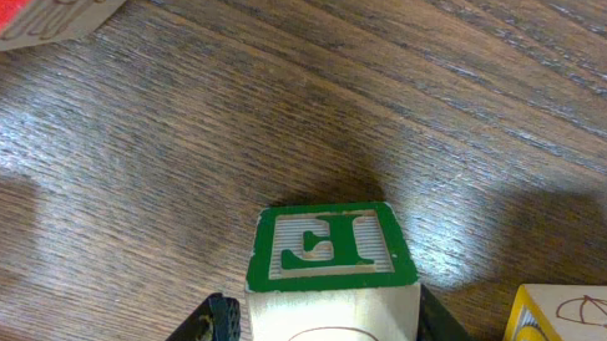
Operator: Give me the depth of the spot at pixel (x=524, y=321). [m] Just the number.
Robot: 0.102
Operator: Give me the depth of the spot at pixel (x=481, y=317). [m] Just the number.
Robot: 0.110
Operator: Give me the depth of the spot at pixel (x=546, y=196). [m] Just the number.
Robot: 0.095
